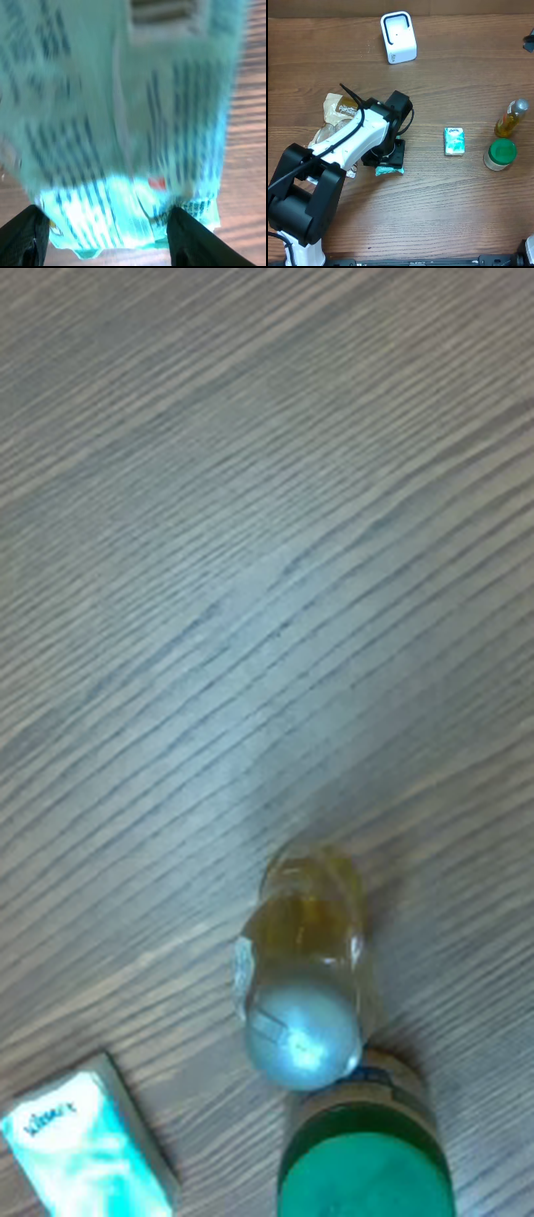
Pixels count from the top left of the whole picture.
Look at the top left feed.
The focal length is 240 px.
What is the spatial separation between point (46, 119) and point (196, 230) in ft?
0.193

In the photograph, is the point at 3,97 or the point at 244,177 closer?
the point at 3,97

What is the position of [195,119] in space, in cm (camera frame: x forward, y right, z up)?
(8.6, 2.1, 0.5)

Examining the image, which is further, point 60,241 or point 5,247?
point 60,241

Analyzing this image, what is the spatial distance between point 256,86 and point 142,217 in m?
0.063

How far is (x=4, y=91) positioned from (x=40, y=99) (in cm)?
1.2

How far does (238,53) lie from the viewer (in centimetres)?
8.2

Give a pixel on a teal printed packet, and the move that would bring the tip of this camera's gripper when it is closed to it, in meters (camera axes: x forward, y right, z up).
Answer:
(112, 111), offset (-0.017, 0.005, 0.041)

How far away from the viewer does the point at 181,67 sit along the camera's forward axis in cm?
7.7

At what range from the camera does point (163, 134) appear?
0.083 meters

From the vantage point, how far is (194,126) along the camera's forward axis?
8.7 cm

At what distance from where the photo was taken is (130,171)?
8.3cm

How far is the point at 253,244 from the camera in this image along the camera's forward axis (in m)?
0.148

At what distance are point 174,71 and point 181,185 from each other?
41mm

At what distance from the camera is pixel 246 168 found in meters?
0.113

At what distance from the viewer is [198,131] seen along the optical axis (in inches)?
3.50

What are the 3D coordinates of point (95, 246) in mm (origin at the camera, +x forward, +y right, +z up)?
(98, -16, -47)

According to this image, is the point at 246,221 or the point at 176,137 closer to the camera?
the point at 176,137
